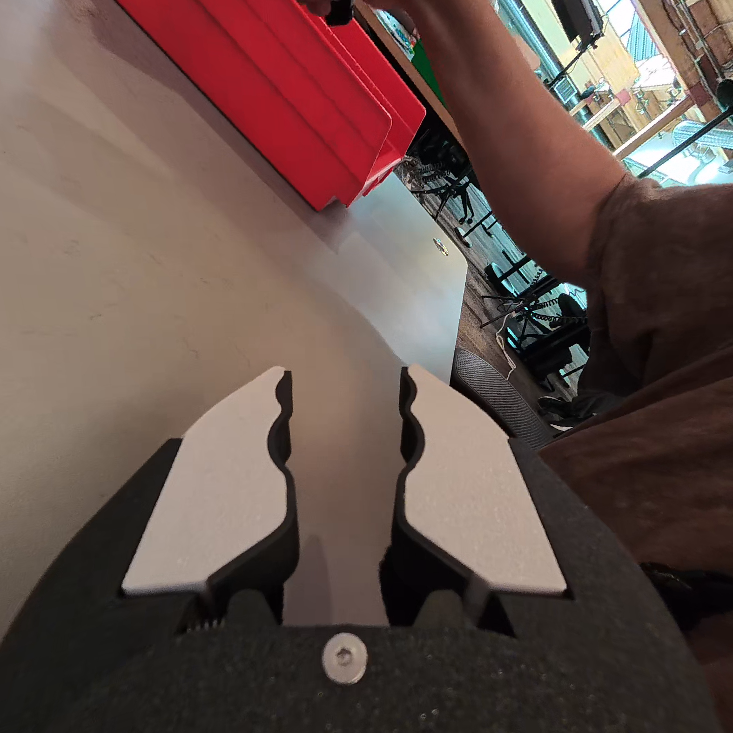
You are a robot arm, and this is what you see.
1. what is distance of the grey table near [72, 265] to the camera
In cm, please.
Approximately 17.2 cm.
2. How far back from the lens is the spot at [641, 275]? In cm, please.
About 35.5 cm.
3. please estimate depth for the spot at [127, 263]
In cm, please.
I'd estimate 19.3 cm.
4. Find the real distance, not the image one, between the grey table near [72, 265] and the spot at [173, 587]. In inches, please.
That's roughly 6.9 in.
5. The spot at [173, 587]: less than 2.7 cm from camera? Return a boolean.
false
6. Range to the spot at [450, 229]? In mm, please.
Estimated at 3712 mm.
